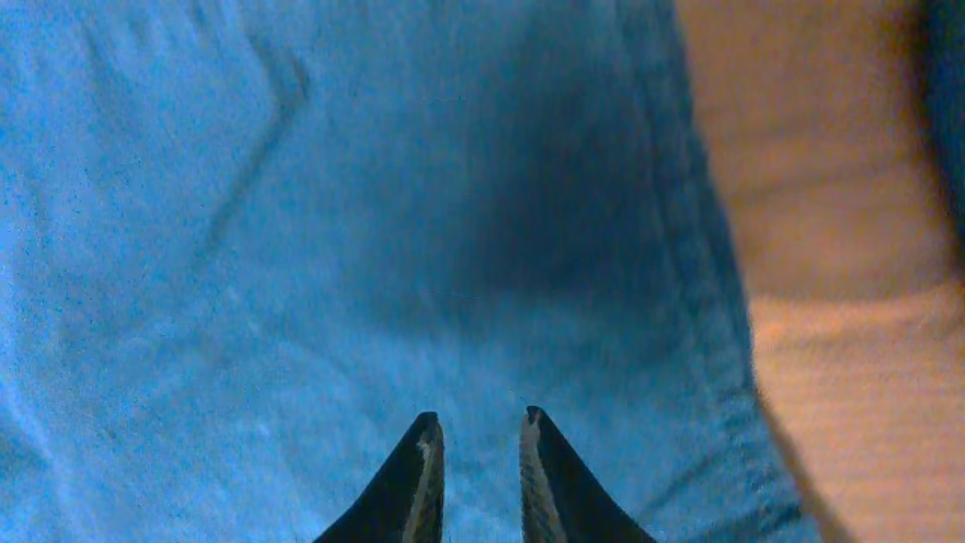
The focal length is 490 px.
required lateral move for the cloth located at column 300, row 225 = Left
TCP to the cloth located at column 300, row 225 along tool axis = 9.0 centimeters
